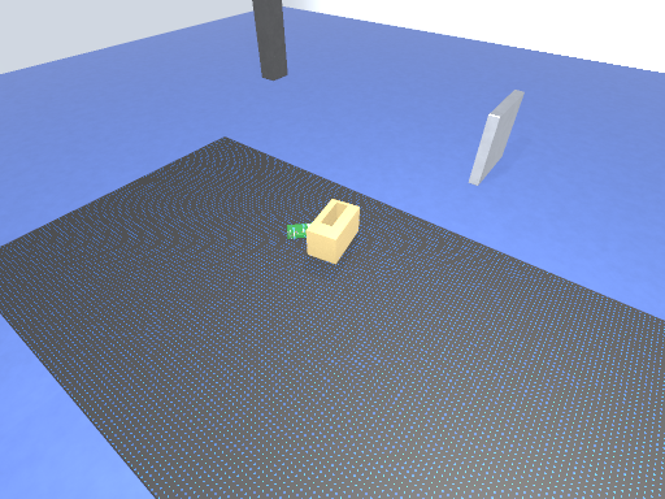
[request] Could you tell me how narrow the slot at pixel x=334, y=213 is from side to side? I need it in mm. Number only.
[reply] 28
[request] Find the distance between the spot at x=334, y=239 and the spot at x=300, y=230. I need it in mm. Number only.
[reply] 140
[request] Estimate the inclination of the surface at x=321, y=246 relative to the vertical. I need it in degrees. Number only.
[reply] 0
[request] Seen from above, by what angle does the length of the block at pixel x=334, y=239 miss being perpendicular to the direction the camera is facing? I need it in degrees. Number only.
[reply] 64
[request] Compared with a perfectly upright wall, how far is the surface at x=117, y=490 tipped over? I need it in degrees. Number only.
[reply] 90
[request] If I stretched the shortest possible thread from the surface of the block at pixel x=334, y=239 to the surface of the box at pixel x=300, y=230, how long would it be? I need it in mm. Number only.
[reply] 13
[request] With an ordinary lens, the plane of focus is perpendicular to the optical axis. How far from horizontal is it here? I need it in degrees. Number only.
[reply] 46
